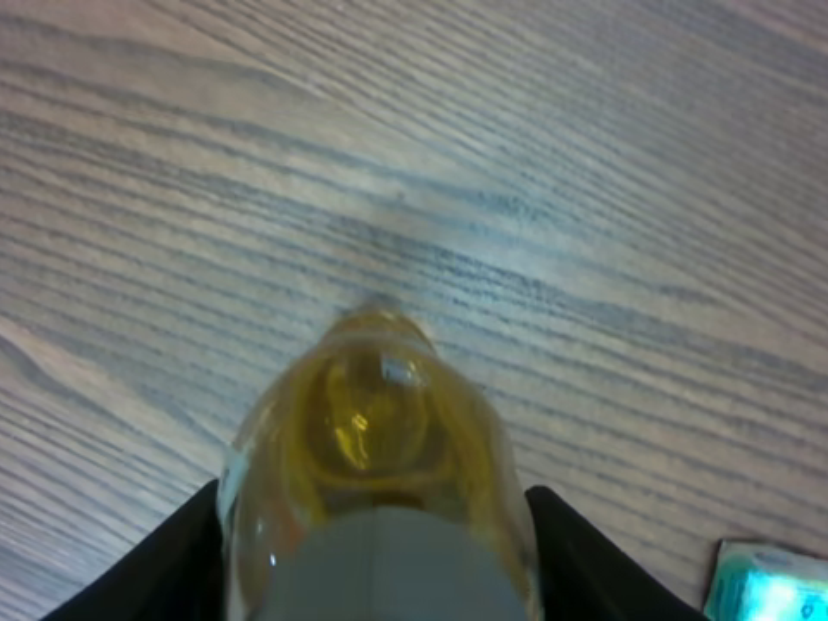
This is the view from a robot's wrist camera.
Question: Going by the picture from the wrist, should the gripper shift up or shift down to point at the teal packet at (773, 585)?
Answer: Down.

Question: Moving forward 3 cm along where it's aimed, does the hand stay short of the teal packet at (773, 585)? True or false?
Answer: True.

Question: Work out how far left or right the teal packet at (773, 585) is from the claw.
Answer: Right 12.1 cm.

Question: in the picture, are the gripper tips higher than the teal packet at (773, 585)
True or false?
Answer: True.

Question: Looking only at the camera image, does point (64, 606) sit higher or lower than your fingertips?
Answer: Lower.

